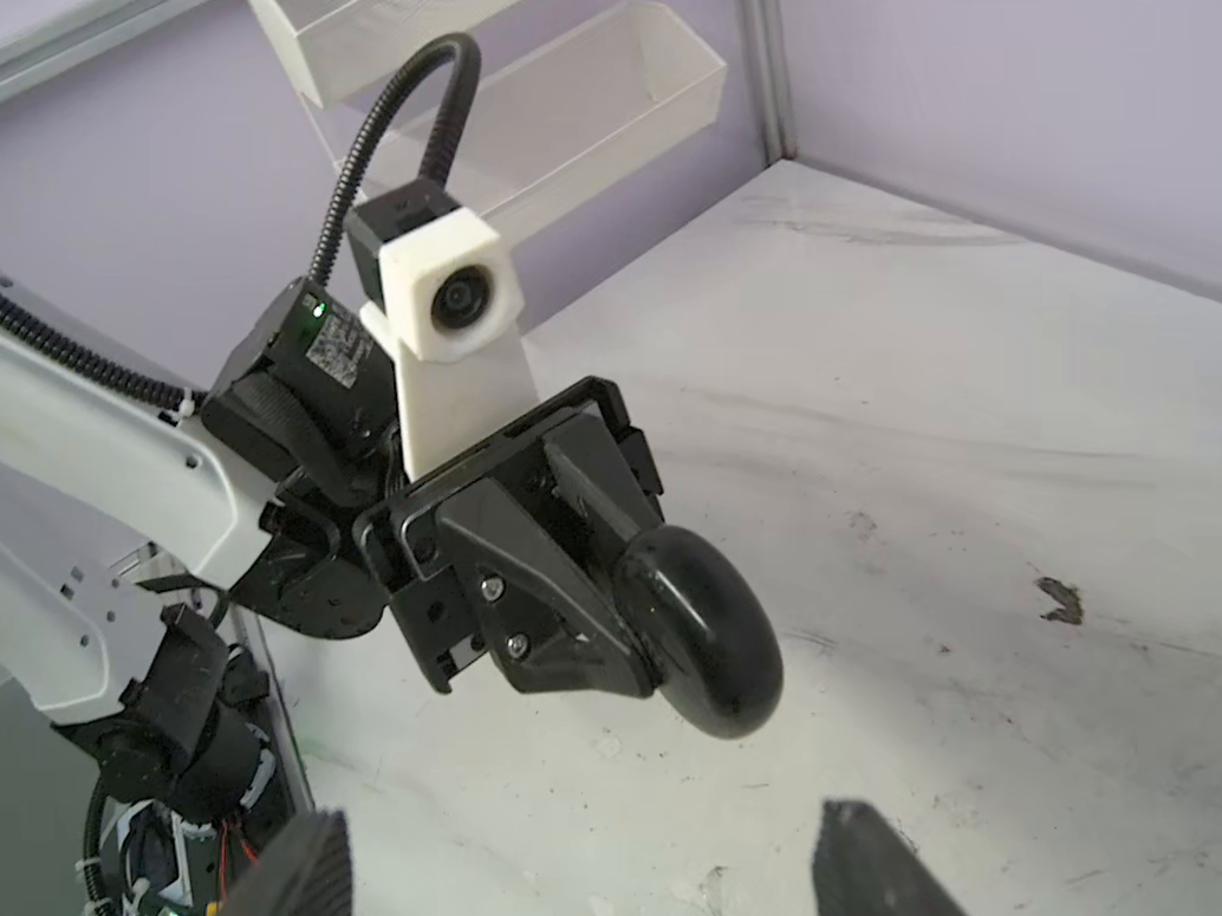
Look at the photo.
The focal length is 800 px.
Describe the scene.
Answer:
A white and black robot arm reaches over a scuffed white surface, with a glossy, rounded black object at its gripper. Pale lavender walls enclose the area, and white open-topped bins are at the back. Two dark gripper tips show at the bottom edge.
Would a ruler show the shiny round black case at (x=714, y=653) as wider than 50 millimetres? Reply YES or NO.
Answer:
NO
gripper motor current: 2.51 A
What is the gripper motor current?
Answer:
The gripper motor current is 2.51 A.
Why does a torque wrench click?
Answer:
It clicks to signal that the set tightening torque has been reached.
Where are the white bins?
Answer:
The white bins are on the lavender wall, behind the robot arm.
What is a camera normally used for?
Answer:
Capturing images or video
Find the distance between the shiny round black case at (x=714, y=653) and the camera. Reply in plain English.
Answer:
Along the camera's viewing axis, the shiny round black case at (x=714, y=653) is 173 millimetres out.
